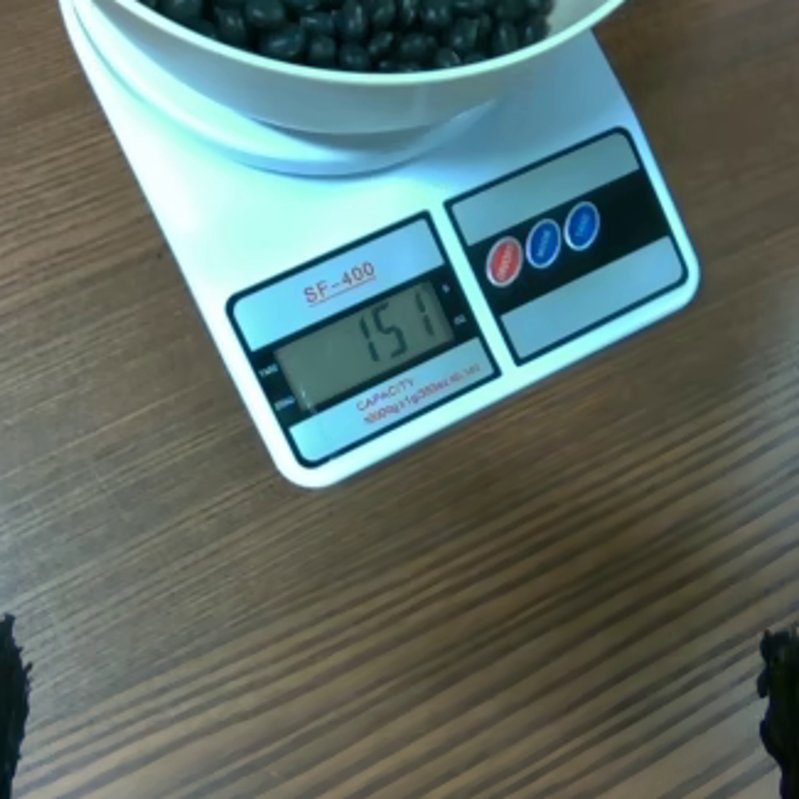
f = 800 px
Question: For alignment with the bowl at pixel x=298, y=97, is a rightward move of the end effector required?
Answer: no

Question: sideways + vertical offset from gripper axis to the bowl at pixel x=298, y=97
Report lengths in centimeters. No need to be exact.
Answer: 2 cm left / 5 cm up

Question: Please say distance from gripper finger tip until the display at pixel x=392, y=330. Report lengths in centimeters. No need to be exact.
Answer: 16 cm

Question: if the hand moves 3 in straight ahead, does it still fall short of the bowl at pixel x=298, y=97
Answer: yes

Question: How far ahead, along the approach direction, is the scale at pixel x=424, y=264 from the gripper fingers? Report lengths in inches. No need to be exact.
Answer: 7 in

